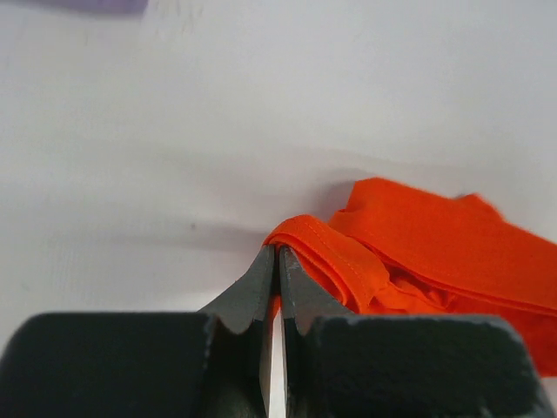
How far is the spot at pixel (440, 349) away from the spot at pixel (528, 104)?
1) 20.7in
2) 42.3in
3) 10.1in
1
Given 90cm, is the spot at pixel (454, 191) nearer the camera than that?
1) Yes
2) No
1
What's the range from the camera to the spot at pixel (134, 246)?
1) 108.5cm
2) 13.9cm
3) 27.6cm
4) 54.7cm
3
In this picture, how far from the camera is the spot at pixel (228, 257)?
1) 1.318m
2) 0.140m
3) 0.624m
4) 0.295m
4
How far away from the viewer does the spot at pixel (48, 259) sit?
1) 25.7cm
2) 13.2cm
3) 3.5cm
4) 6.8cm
1
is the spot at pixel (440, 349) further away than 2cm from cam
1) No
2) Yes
2
